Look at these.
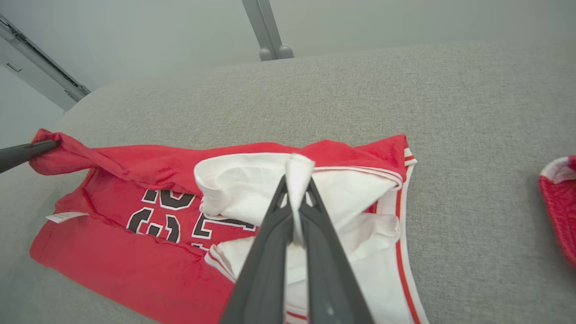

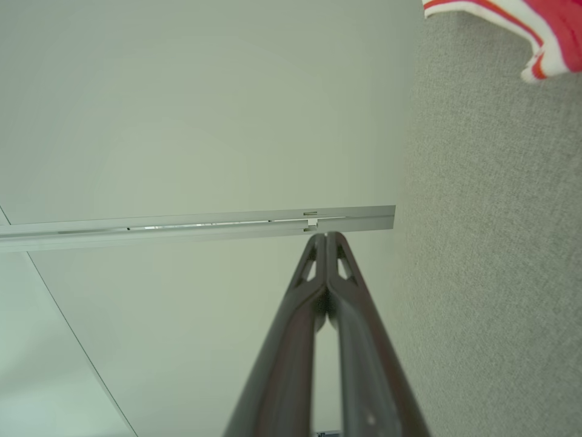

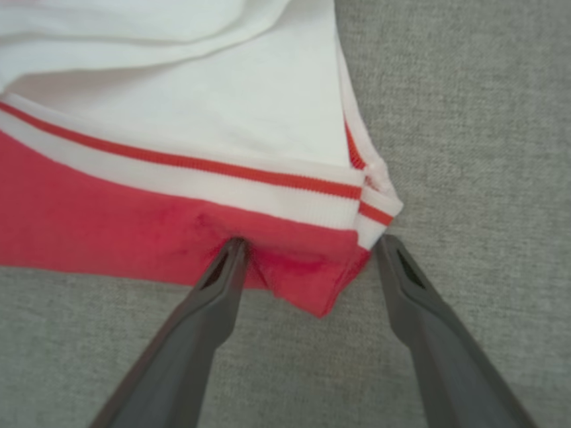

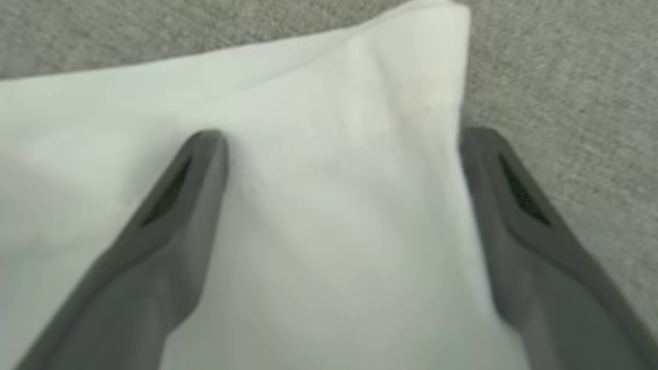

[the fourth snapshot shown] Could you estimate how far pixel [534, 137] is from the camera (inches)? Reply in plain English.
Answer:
Maybe 4.5 inches.
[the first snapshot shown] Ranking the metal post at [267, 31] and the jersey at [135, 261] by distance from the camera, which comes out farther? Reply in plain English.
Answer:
The metal post is farther.
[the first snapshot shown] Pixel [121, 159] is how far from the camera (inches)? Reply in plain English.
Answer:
Estimated at 10.0 inches.
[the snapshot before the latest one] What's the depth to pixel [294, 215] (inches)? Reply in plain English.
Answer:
It's 3.6 inches away.
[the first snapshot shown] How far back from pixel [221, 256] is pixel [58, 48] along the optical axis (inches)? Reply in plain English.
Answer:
I'd say 27.8 inches.
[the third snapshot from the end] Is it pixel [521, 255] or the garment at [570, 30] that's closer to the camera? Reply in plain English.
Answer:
The garment at [570, 30] is in front.
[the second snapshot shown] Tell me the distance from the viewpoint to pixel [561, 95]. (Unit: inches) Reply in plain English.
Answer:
Somewhere near 5.2 inches.
